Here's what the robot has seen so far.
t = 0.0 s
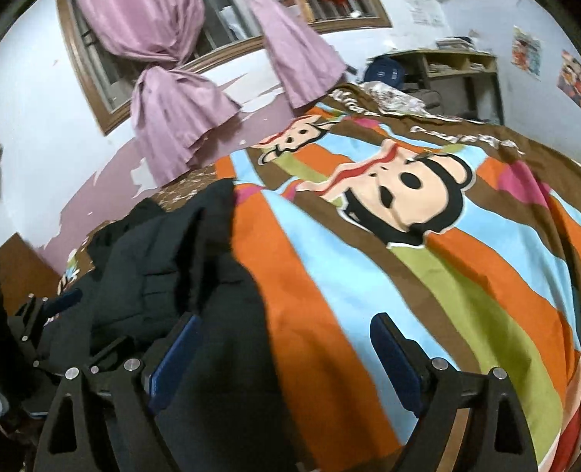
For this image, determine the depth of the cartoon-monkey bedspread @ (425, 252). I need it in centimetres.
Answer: 26.4 centimetres
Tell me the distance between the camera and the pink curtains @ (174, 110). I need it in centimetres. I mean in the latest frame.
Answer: 83.2 centimetres
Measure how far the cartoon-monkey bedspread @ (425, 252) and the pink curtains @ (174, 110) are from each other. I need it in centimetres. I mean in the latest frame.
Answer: 104.0 centimetres
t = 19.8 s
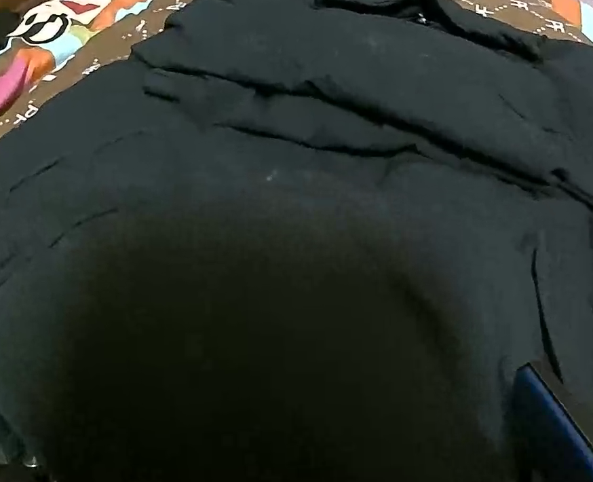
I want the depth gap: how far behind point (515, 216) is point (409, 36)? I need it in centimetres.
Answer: 5.8 centimetres
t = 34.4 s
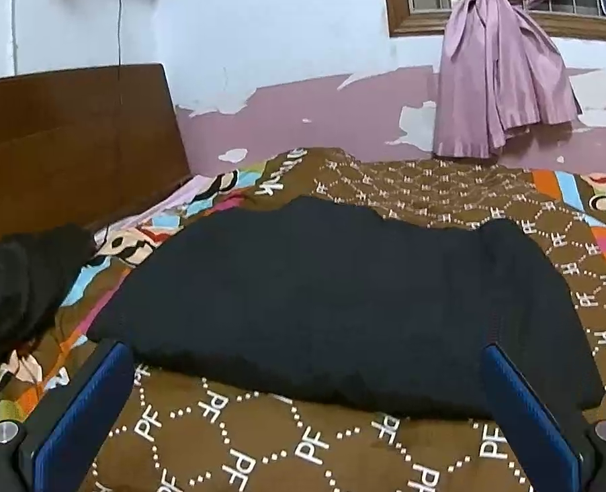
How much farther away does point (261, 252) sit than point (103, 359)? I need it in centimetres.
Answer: 35.7 centimetres
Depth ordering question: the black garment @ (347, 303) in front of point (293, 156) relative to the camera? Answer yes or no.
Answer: yes
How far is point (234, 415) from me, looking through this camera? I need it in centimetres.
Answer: 36.8 centimetres
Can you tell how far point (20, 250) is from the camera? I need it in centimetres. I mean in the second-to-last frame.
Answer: 22.0 centimetres
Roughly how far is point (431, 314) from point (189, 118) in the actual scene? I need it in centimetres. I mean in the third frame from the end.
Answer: 106.5 centimetres
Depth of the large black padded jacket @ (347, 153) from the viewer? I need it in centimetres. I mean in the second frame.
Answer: 27.9 centimetres
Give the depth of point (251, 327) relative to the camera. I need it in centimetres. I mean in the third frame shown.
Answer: 37.8 centimetres
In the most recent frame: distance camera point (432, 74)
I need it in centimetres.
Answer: 123.3 centimetres
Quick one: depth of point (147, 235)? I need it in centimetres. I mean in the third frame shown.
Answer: 94.9 centimetres
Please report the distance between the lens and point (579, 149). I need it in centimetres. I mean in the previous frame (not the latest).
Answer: 26.7 centimetres
